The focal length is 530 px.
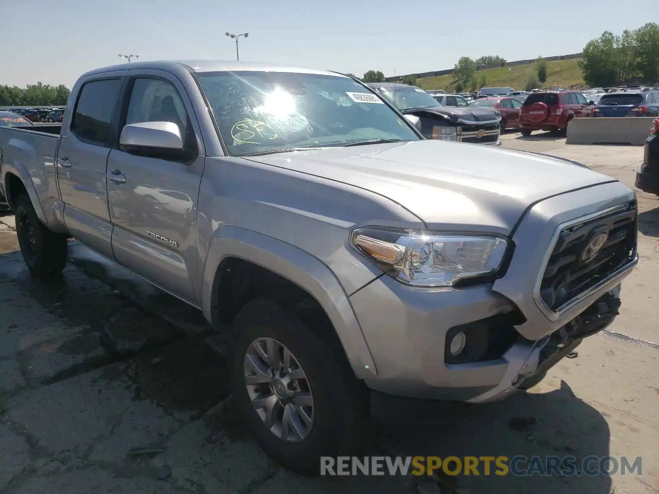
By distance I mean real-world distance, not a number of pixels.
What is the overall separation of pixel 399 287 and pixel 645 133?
17209 mm

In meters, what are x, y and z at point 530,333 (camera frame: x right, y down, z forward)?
(0.77, 0.33, 2.02)

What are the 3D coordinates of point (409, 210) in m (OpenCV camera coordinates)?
(0.30, -0.14, 1.99)

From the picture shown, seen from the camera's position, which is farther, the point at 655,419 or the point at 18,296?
the point at 18,296

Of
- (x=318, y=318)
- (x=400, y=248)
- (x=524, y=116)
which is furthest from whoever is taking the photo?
(x=524, y=116)

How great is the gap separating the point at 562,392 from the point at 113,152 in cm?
324

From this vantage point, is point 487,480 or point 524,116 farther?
point 524,116

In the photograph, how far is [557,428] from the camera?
9.30 feet

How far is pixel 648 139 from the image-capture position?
6.61 metres

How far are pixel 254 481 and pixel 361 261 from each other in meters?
1.24

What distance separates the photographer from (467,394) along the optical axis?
6.72 feet

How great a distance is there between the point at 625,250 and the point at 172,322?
10.5 feet

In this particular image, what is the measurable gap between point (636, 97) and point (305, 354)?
19738mm

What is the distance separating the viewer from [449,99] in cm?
1912

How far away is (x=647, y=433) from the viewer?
9.08 ft

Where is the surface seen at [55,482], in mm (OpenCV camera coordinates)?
(-1270, 1094, 2455)

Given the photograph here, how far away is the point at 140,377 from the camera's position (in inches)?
134

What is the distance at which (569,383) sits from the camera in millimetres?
3262

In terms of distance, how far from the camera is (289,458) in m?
2.44

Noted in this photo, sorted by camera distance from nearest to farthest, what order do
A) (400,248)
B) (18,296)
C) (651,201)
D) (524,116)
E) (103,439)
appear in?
(400,248)
(103,439)
(18,296)
(651,201)
(524,116)

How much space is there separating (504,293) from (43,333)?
354 centimetres

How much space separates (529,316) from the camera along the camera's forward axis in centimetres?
198

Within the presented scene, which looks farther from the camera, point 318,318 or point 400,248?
point 318,318
